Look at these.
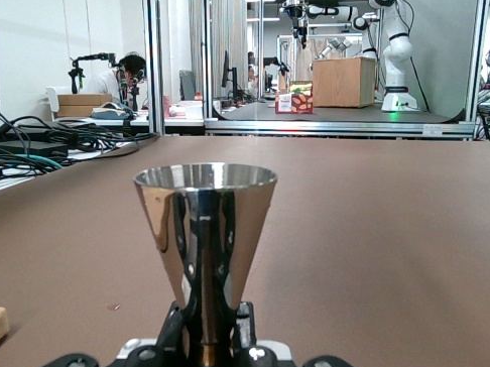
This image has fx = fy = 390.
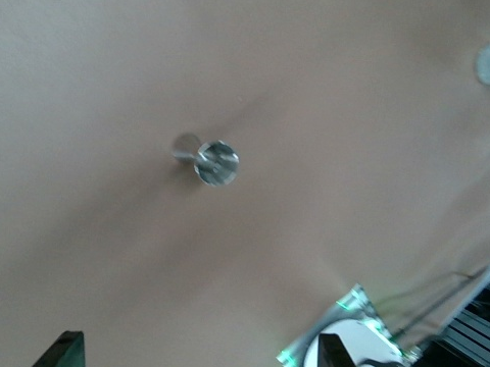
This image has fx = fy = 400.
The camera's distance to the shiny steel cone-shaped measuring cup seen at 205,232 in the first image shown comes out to 4.2 inches.
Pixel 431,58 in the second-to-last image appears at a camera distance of 88.8 inches.
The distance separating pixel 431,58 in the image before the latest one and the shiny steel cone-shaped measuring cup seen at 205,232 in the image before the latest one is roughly 99.2 inches.
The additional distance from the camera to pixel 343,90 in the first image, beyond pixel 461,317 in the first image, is 96.4 inches.
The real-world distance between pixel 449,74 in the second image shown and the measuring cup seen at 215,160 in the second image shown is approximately 19.5 inches.
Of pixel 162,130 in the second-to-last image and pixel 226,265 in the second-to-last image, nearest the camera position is pixel 226,265 in the second-to-last image.
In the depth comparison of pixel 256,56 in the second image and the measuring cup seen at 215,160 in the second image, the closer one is the measuring cup seen at 215,160 in the second image.
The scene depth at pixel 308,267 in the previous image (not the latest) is 14.1 inches.
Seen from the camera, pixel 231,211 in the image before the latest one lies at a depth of 4.2 inches.
